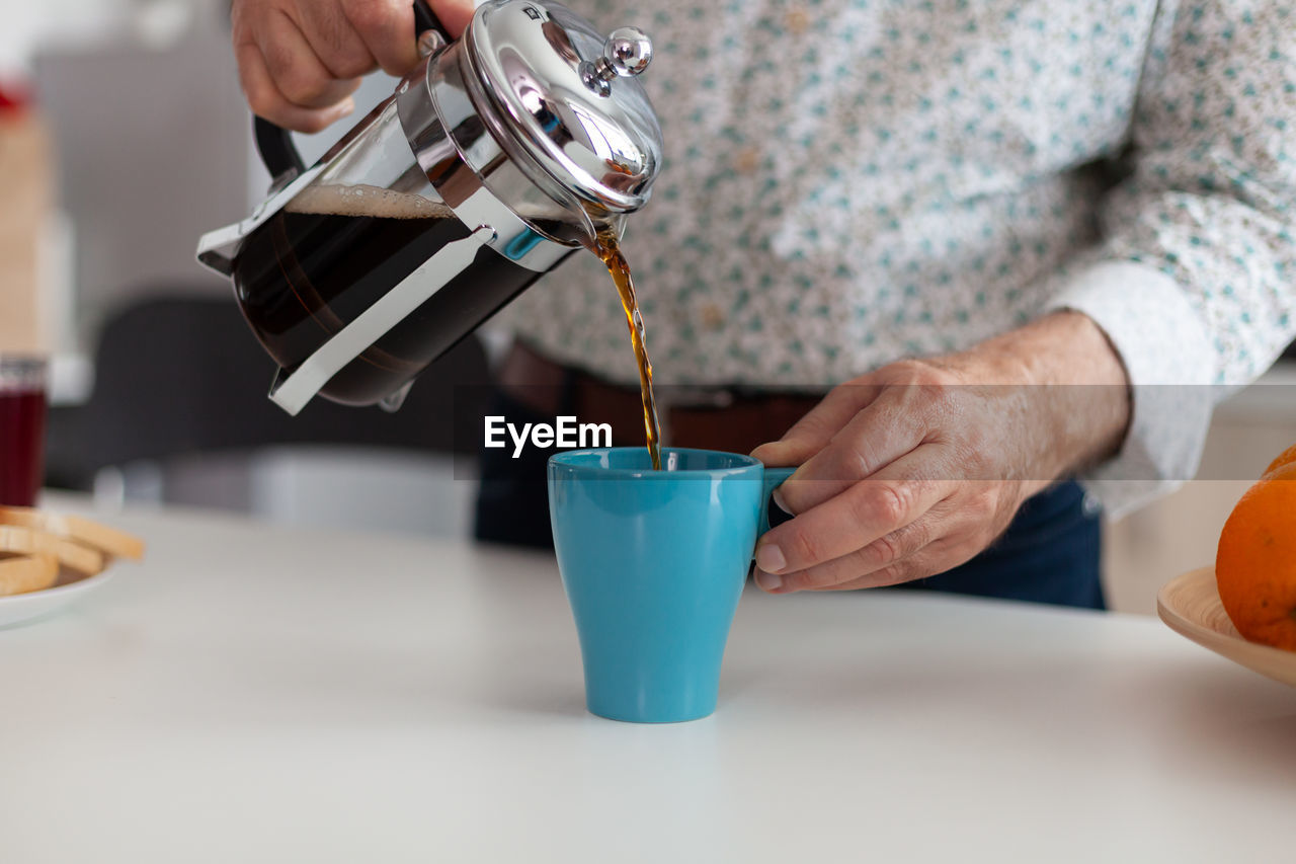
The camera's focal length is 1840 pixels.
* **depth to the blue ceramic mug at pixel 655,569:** 71.5 centimeters
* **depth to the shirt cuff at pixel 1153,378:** 88.6 centimeters
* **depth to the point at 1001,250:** 104.3 centimeters
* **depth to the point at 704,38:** 105.3 centimeters
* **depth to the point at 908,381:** 76.1 centimeters
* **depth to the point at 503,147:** 70.2 centimeters
